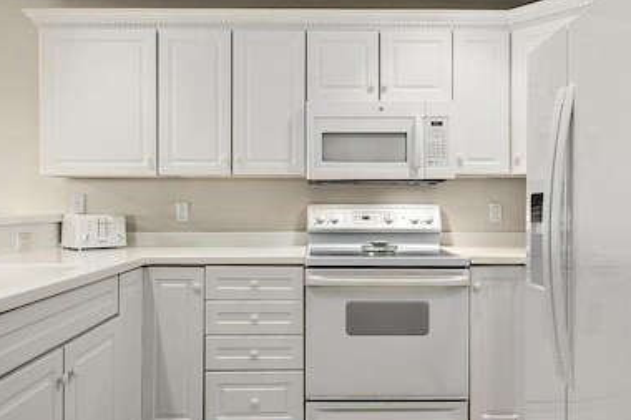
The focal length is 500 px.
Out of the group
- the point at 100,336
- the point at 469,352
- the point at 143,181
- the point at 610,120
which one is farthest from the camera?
the point at 143,181

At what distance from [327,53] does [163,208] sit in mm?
1375

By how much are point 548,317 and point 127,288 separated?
1.71 meters

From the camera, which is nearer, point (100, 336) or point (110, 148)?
point (100, 336)

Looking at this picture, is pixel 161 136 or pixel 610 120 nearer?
pixel 610 120

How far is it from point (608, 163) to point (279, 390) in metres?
1.81

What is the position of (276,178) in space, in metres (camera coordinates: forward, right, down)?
(3.12, -0.24, -0.19)

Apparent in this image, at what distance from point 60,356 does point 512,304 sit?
1986 mm

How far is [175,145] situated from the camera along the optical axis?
287 cm

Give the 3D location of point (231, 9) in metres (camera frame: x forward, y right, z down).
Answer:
(2.97, -0.49, -1.18)

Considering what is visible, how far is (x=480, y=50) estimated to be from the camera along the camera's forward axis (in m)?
2.86

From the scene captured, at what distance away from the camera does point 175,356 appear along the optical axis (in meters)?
2.45

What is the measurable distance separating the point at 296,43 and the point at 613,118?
1.96 metres

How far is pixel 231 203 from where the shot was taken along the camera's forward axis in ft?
10.4

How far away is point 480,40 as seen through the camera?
286 cm

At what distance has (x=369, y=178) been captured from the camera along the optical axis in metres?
2.78

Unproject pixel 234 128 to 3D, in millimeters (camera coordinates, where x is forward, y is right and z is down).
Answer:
(2863, -452, -460)

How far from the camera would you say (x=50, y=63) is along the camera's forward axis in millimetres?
2850

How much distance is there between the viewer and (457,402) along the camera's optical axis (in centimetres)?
243

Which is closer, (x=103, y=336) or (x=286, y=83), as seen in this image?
(x=103, y=336)

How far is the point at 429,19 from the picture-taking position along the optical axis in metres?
2.84

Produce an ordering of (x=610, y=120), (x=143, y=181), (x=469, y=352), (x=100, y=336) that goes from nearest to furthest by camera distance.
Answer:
(x=610, y=120) < (x=100, y=336) < (x=469, y=352) < (x=143, y=181)

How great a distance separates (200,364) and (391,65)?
1898 mm
